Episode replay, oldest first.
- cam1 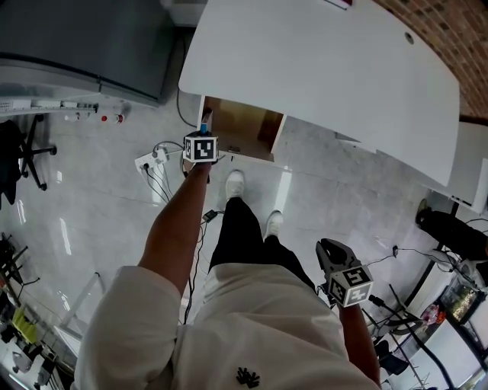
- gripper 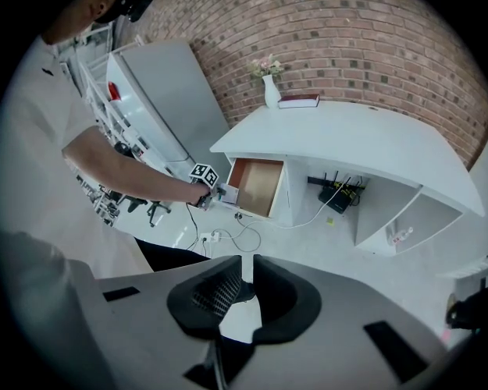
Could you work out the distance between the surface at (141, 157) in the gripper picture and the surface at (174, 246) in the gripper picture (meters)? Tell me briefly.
Around 1.268 m.
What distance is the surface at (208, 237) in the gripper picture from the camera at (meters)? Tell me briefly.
I'd say 1.189 m.
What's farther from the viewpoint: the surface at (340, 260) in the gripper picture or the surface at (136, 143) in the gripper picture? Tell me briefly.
My answer is the surface at (136, 143) in the gripper picture.
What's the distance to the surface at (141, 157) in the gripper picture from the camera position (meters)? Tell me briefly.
The depth is 1.278 m.
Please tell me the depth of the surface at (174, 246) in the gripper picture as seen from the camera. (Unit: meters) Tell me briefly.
I'd estimate 1.289 m.
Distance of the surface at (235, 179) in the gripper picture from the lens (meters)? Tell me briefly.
The depth is 0.695 m.
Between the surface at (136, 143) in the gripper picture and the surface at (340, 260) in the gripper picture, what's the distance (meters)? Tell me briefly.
My estimate is 2.056 m.
